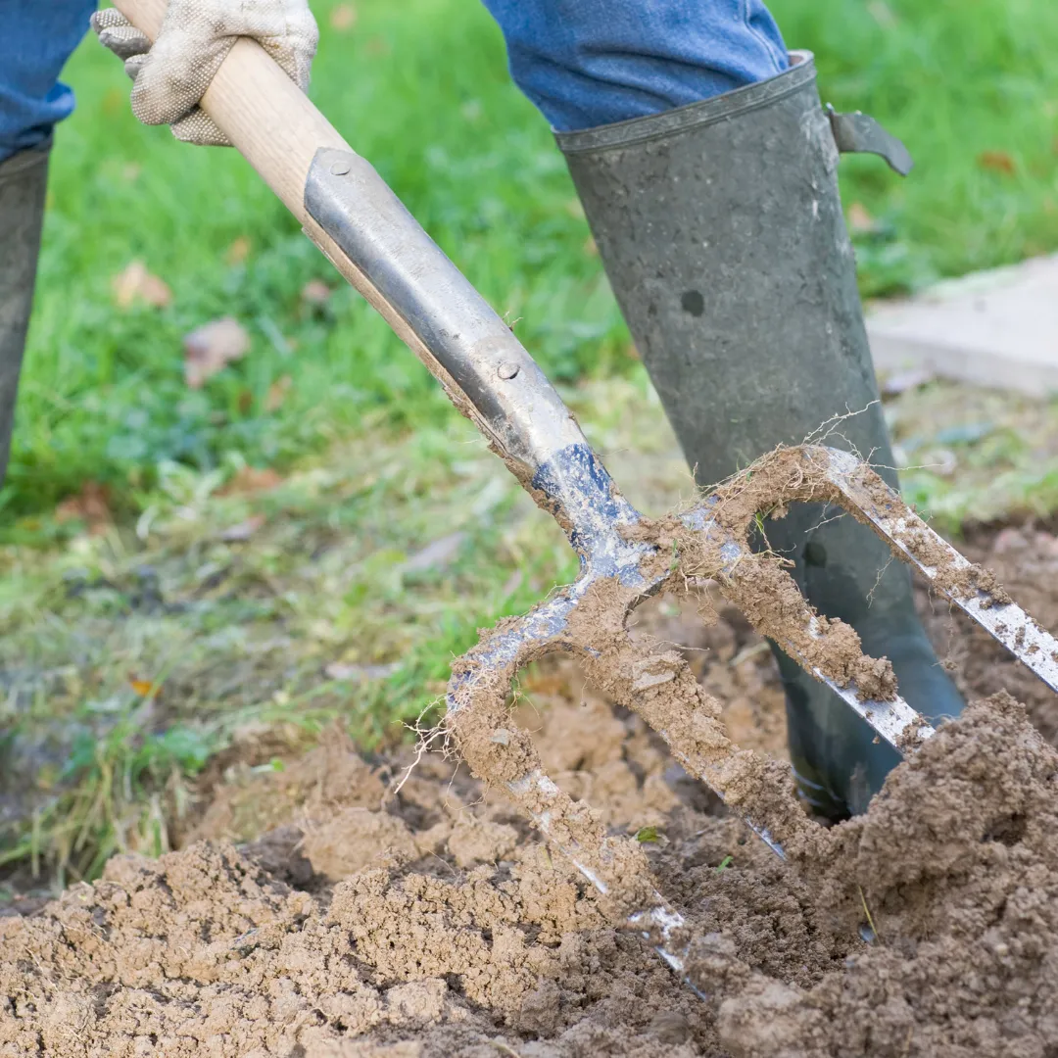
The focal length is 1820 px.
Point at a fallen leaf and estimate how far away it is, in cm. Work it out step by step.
Position in the image: (213, 349)
Endpoints: (184, 375), (240, 324)
Size in pixels = √((240 − 184)² + (375 − 324)²) = 76 px
True size ≈ 6.2 cm
Depth = focal length × true size ÷ size in pixels = 1820 × 6.2 ÷ 76 = 148.5 cm
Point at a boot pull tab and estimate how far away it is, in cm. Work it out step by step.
Position in the image: (868, 139)
Endpoints: (827, 115), (912, 166)
Size in pixels = √((912 − 827)² + (166 − 115)²) = 99 px
True size ≈ 5.0 cm
Depth = focal length × true size ÷ size in pixels = 1820 × 5.0 ÷ 99 = 91.9 cm
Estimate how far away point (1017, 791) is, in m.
0.73
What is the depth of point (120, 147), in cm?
189.9
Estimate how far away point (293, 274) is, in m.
1.55
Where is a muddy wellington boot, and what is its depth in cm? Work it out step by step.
Position in the image: (764, 359)
Endpoints: (696, 105), (881, 782)
Size in pixels = √((881 − 696)² + (782 − 105)²) = 702 px
True size ≈ 33.7 cm
Depth = focal length × true size ÷ size in pixels = 1820 × 33.7 ÷ 702 = 87.4 cm
